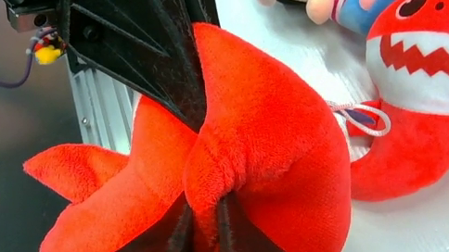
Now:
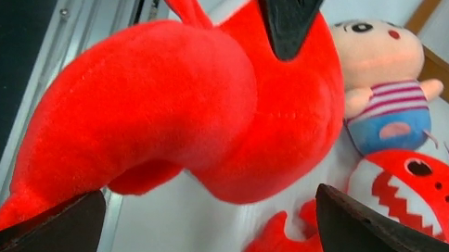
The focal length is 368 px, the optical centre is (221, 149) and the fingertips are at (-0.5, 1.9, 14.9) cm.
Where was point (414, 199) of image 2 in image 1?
[421, 39]
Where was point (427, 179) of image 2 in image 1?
[424, 9]
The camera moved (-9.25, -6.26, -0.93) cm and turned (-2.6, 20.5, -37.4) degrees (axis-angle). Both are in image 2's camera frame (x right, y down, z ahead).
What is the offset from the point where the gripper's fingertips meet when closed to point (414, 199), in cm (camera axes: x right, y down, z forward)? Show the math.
Match in image 1: (421, 39)
Lens distortion: small
With the camera's turn undone = (421, 39) rotated by (2.6, -20.5, 37.4) degrees = (307, 126)
Disparity in x = 307 - 414 = -107 px
Pixels from centre = 307 - 221 = 86 px
Depth = (focal length * move right - pixels from centre * move ahead) / disparity = (368 * (-9.25) - 86 * (-0.93)) / (-107) = (-3404 - (-79.98)) / (-107) = -3324.02 / (-107) = 31.1 cm
Right of the camera: about 16.5 cm
Down from the camera: about 4.3 cm
Offset = (right, down, depth) - fingertips = (16.5, 4.3, 31.1) - (-0.5, 1.9, 14.9) = (17.0, 2.4, 16.2) cm
Between the fingers? no
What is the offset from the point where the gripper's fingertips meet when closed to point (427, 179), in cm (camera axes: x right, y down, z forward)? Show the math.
Match in image 1: (424, 9)
Lens distortion: small
With the camera's turn undone = (424, 9) rotated by (2.6, -20.5, 37.4) degrees = (324, 107)
Disparity in x = 324 - 427 = -103 px
Pixels from centre = 324 - 221 = 103 px
Depth = (focal length * move right - pixels from centre * move ahead) / disparity = (368 * (-9.25) - 103 * (-0.93)) / (-103) = (-3404 - (-95.79)) / (-103) = -3308.21 / (-103) = 32.1 cm
Right of the camera: about 18.2 cm
Down from the camera: about 2.7 cm
Offset = (right, down, depth) - fingertips = (18.2, 2.7, 32.1) - (-0.5, 1.9, 14.9) = (18.7, 0.8, 17.2) cm
Between the fingers? no
